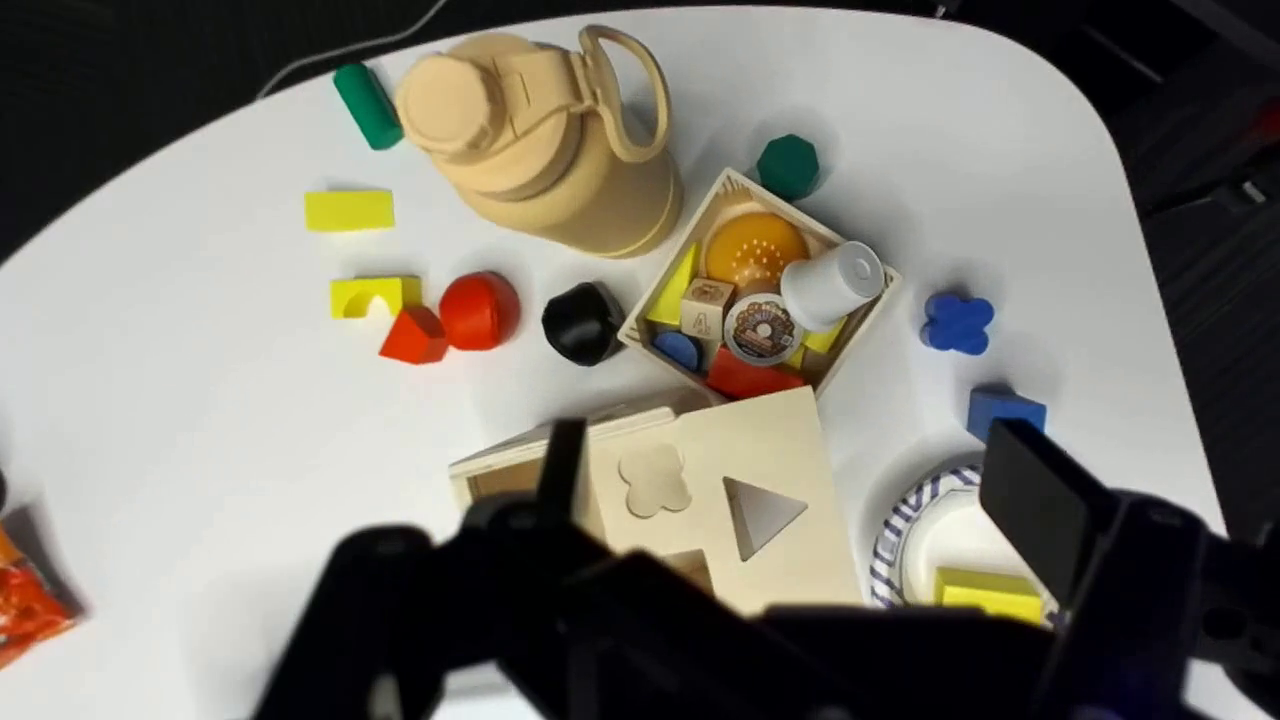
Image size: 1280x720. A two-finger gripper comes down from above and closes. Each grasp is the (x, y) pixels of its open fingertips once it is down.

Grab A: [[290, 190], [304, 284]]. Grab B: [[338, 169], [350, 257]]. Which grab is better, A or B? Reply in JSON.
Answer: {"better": "B", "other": "misses"}

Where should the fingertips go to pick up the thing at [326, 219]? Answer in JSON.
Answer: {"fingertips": [[344, 180], [349, 245]]}

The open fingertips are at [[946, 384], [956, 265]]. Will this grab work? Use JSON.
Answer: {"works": true}

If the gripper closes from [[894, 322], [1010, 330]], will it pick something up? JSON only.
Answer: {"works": true}

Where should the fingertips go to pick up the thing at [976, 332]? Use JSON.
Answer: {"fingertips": [[907, 321], [996, 328]]}

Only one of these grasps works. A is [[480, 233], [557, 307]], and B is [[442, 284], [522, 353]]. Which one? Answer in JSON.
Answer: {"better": "B", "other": "misses"}

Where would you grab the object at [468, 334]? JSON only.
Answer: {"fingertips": [[483, 262], [485, 362]]}

